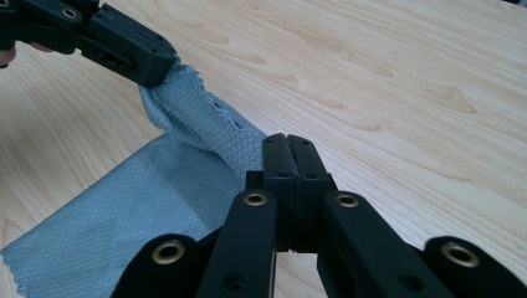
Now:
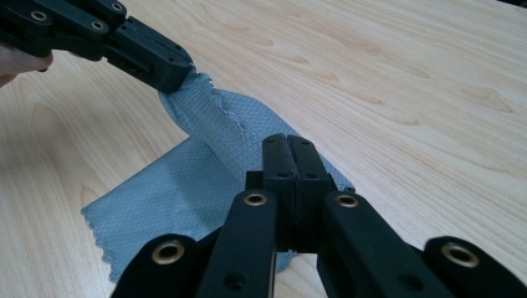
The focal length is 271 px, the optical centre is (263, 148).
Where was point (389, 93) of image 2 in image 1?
[351, 95]
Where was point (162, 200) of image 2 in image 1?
[97, 233]
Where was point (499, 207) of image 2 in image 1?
[459, 221]
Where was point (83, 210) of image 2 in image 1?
[3, 251]
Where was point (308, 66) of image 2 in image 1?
[266, 66]
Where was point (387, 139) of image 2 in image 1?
[346, 149]
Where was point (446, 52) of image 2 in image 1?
[411, 47]
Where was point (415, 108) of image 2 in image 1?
[377, 112]
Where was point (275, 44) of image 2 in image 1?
[230, 41]
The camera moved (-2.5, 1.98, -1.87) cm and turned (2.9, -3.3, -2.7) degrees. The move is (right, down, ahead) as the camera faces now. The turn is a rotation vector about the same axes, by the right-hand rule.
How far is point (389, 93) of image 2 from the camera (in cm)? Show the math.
Same point in image 1: (351, 95)
Lens distortion: small
Without the rotation = (351, 95) rotated by (-2.9, 3.3, 2.7) degrees = (370, 113)
Parallax in y = 113 - 93 = 20 px
Pixels from centre = 113 - 148 = -35 px
Depth = (focal length × move down - pixels from centre × move ahead) / parallax = (271 × 1.98 - (-35) × (-1.87)) / 20 = (536.58 - 65.45) / 20 = 471.13 / 20 = 23.6 cm
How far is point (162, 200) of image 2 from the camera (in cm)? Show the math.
Same point in image 1: (97, 233)
Lens distortion: small
Without the rotation = (97, 233) rotated by (-2.9, 3.3, 2.7) degrees = (111, 238)
Parallax in x = 111 - 162 = -51 px
Pixels from centre = 111 - 263 = -152 px
Depth = (focal length × move right - pixels from centre × move ahead) / parallax = (271 × (-2.5) - (-152) × (-1.87)) / (-51) = (-677.5 - 284.24) / (-51) = -961.74 / (-51) = 18.9 cm
